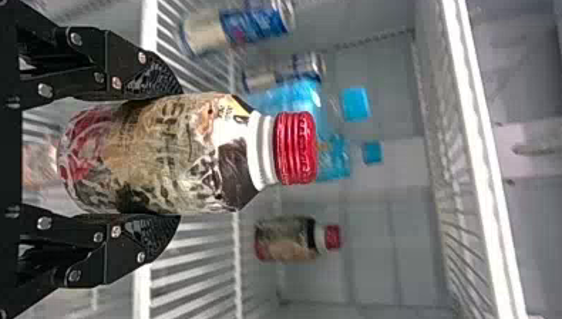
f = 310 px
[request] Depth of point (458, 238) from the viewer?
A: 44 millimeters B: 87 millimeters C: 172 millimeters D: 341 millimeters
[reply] D
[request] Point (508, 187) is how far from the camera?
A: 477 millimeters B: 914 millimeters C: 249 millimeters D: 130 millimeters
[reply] A
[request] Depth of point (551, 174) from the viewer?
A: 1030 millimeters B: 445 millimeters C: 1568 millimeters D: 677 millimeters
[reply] B
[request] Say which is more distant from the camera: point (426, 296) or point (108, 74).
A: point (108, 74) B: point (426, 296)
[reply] B
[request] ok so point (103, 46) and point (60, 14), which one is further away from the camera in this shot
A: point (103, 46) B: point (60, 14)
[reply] B
